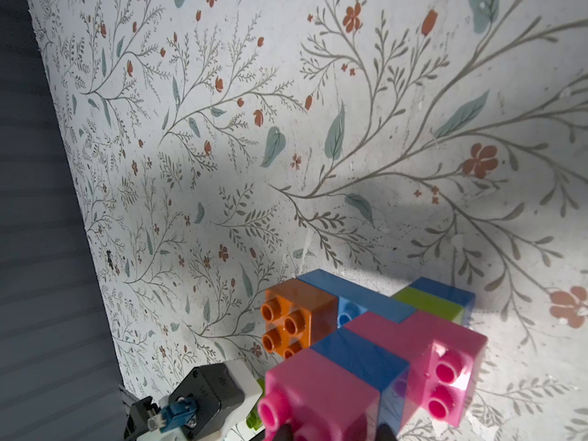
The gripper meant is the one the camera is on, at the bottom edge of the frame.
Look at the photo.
Does the ray from the fingers go within 4 centimeters of the orange brick at column 299, row 312? Reply YES or NO. -> YES
Does the ray from the fingers go within 3 centimeters of the pink end brick at column 316, row 391? Reply YES or NO. -> YES
Determine if the end effector, advanced 3 centimeters along its pointing direction, would still be short of the orange brick at column 299, row 312. Reply YES or NO. -> YES
Guess how far the pink end brick at column 316, row 391 is from the lens. No need to be exact. Answer in a sentence. -> It's 9 centimeters away.
Check whether the light-blue bar at column 356, row 292 sits less than 4 centimeters away from the jaw tips. Reply YES or NO. -> NO
